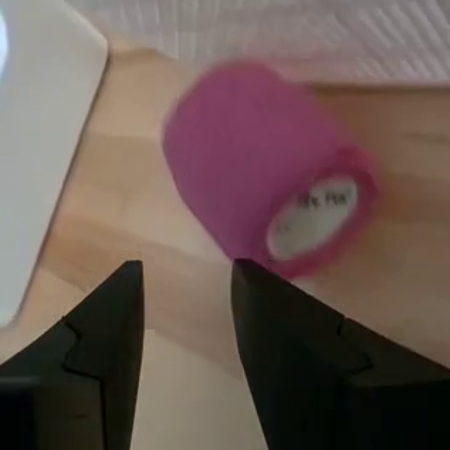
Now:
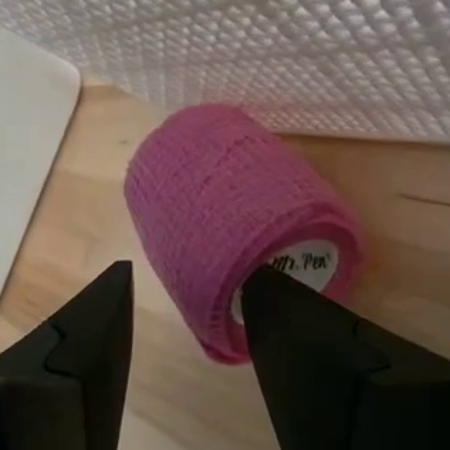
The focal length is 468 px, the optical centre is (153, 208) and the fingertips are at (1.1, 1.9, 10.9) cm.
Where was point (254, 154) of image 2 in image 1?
[280, 107]
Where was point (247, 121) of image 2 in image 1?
[274, 76]
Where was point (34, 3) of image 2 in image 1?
out of view
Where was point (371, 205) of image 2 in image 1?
[384, 145]
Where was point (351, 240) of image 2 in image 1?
[368, 178]
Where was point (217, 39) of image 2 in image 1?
out of view
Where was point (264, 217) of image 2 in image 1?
[290, 162]
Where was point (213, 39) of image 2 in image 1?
out of view
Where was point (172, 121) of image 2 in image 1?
[204, 79]
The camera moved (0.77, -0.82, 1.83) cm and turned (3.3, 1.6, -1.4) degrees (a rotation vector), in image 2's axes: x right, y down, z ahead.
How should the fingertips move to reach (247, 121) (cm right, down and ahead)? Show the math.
Same point in image 1: (274, 76)
Lens distortion: small
Without the rotation = (274, 76) rotated by (-3.3, -1.6, 1.4) degrees = (261, 108)
Shift in x = 261 - 247 = 14 px
Pixels from centre = 261 - 153 = 108 px
Depth = (focal length · move right - pixels from centre · move ahead) / shift = (468 · 0.77 - 108 · 1.83) / 14 = (360.36 - 197.64) / 14 = 162.72 / 14 = 11.6 cm
Right of the camera = (x - centre x) · depth / focal length = (247 - 153) · 11.6 / 468 = 2.3 cm
Down from the camera = (y - centre y) · depth / focal length = (121 - 208) · 11.6 / 468 = -2.2 cm
Offset = (right, down, depth) - fingertips = (2.3, -2.2, 11.6) - (1.1, 1.9, 10.9) = (1.2, -4.1, 0.7) cm
Between the fingers? no
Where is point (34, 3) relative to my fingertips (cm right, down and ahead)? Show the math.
Same point in image 1: out of view, so can't triangulate
Depth ≈ 10.3 cm
Right of the camera = (x - centre x) · depth / focal length = (34 - 153) · 10.3 / 468 = -2.6 cm
Down from the camera = (y - centre y) · depth / focal length = (3 - 208) · 10.3 / 468 = -4.5 cm
Offset = (right, down, depth) - fingertips = (-2.6, -4.5, 10.3) - (1.1, 1.9, 10.9) = (-3.7, -6.4, -0.6) cm
Between the fingers? no
